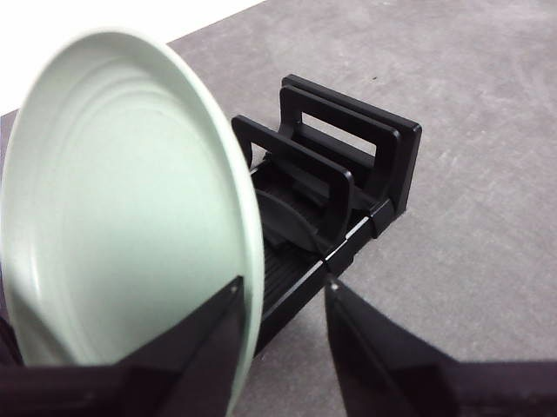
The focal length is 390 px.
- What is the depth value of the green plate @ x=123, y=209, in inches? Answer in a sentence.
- Seen from the camera, the green plate @ x=123, y=209 lies at a depth of 7.7 inches.
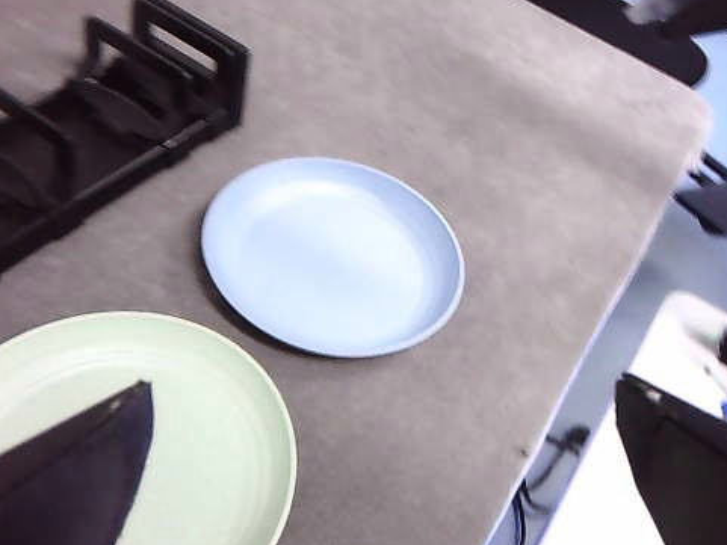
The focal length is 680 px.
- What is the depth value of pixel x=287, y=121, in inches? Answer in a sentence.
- Seen from the camera, pixel x=287, y=121 lies at a depth of 25.3 inches.
